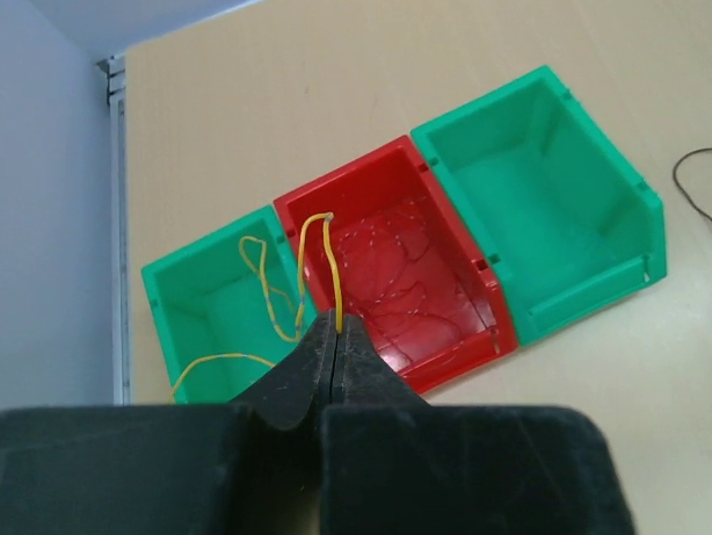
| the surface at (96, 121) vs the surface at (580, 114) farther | the surface at (96, 121) |
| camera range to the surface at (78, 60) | 565 mm |
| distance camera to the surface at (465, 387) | 360 mm |
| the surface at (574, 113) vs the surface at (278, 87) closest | the surface at (574, 113) |
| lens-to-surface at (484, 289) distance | 310 mm |
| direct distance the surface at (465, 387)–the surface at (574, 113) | 224 mm |
